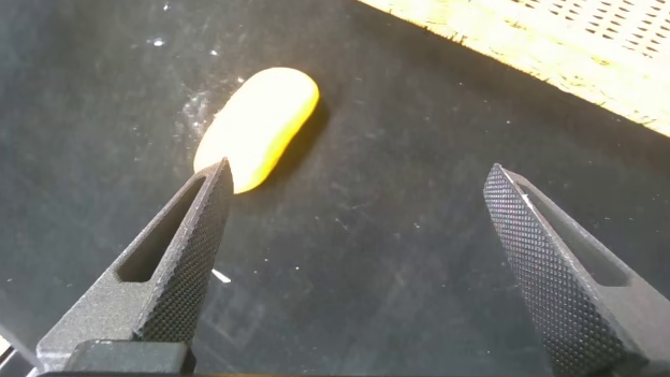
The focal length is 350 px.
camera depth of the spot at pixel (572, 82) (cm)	24
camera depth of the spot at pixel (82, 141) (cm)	36
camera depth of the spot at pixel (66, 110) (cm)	36
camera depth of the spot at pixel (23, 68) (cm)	38
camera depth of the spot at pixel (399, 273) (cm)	28
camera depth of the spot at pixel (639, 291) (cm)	8
